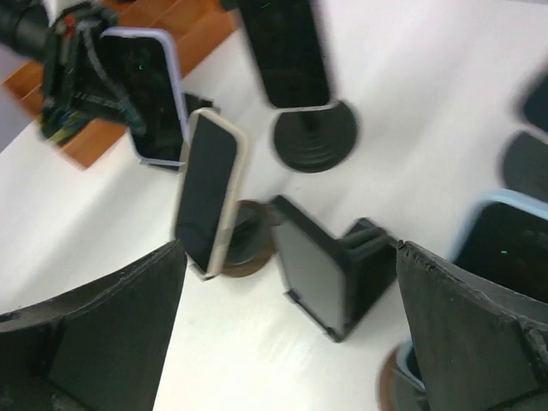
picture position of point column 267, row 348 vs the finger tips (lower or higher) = lower
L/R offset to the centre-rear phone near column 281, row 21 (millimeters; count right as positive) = -8
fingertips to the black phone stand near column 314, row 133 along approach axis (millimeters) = 269
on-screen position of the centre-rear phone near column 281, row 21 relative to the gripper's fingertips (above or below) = above
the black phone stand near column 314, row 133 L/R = right
